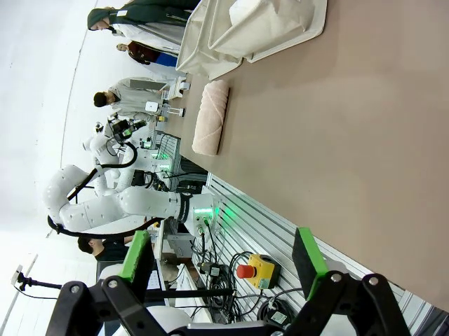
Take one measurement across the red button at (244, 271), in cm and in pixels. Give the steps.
Real size ≈ 5.1 cm
Edges: (236, 271), (256, 271)
Size in the image = 256 - 236 = 20 px
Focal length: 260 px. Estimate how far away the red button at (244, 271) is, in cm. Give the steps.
Distance = focal length * real size / size in the image = 260 * 5.1 / 20 = 66.3 cm
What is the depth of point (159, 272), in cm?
123.6
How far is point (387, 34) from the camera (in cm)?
24.9
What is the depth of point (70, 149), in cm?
442.1
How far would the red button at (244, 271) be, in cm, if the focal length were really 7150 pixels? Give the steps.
Distance = focal length * real size / size in the image = 7150 * 5.1 / 20 = 1823.2 cm
